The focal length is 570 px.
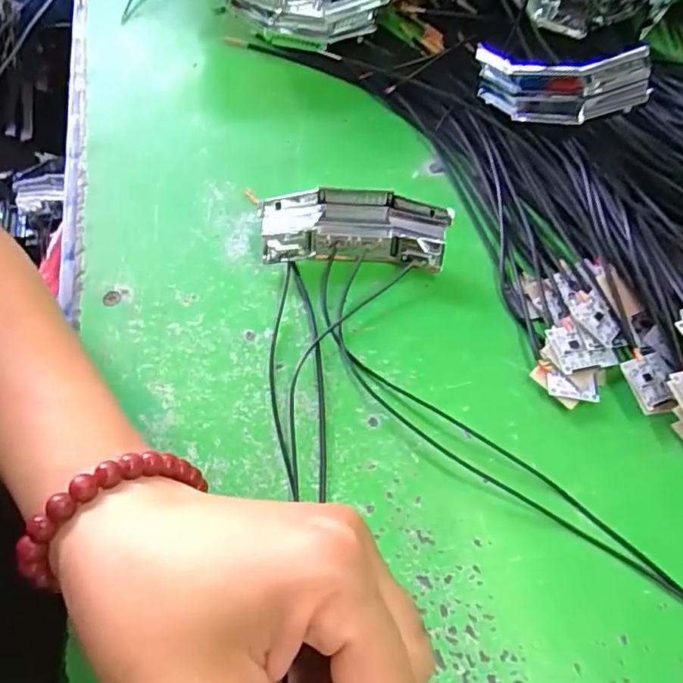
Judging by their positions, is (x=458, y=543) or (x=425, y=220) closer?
(x=458, y=543)

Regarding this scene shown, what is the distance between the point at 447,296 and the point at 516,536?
124 millimetres

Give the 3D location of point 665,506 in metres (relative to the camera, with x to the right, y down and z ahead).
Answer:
(0.147, 0.075, 0.259)

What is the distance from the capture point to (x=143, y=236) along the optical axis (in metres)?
0.325

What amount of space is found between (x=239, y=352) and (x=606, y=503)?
0.614 ft

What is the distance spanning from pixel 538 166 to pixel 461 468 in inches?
7.53

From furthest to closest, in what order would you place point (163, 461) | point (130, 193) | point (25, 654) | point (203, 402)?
1. point (130, 193)
2. point (203, 402)
3. point (25, 654)
4. point (163, 461)

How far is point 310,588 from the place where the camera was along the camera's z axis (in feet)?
0.470

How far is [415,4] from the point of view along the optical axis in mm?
407

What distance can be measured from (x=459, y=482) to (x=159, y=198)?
0.763 ft

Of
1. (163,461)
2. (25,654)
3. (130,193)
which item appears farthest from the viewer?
(130,193)

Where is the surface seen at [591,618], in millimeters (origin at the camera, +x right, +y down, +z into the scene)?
(103, 114, 236)

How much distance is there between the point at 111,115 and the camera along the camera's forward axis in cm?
36.9

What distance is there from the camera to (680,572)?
0.246 m

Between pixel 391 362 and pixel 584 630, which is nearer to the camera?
pixel 584 630

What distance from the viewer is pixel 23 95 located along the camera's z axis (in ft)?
2.427

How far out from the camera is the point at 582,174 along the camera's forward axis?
0.326 m

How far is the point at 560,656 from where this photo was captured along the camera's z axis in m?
0.230

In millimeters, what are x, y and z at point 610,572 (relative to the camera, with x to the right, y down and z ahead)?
(115, 99, 245)

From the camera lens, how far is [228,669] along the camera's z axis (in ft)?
0.469

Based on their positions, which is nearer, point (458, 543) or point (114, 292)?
point (458, 543)

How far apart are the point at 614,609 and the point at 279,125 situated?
0.319 meters

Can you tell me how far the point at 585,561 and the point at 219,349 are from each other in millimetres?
195
